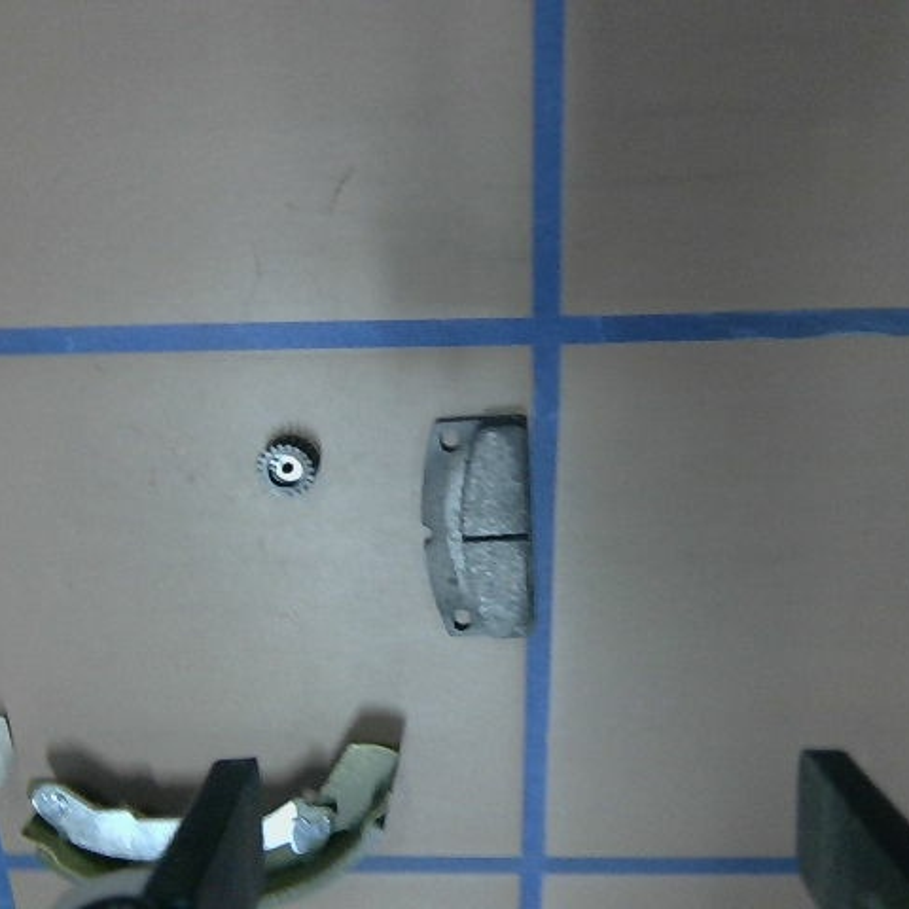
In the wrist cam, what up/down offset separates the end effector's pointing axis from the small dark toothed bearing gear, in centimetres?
Up by 3.6 cm.
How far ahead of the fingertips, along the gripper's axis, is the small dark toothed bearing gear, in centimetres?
Approx. 17.1 cm.
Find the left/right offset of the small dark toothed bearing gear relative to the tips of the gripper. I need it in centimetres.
Left by 7.6 cm.
